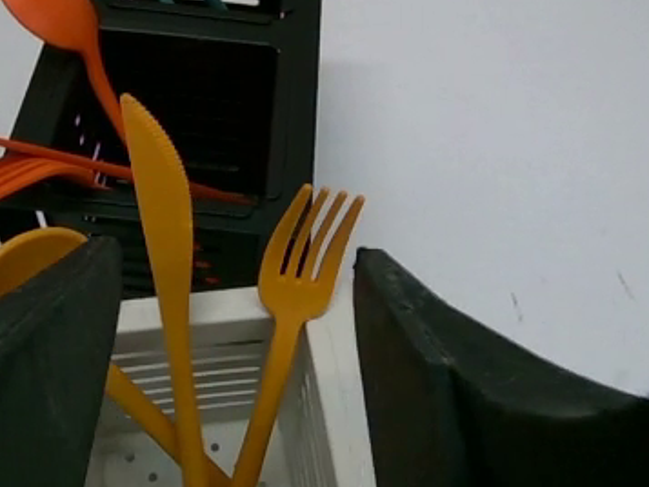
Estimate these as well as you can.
range to the point at <157, 364> (mm): 227
depth order the point at <439, 449> vs the white caddy located at <335, 477> - farther: white caddy located at <335, 477>
the yellow fork located at <279, 367> depth estimate (mm): 215
camera depth of the point at <213, 362> (mm): 232
Euclidean distance the yellow fork located at <279, 367> to the white caddy located at <335, 477> (mm): 36
nearer the camera, the point at <266, 298> or the point at <419, 333>: point at <419, 333>
more distant of the point at <22, 406> / the point at <540, 264>: point at <540, 264>
distance between the point at <213, 362> and the point at <439, 449> (mm): 165
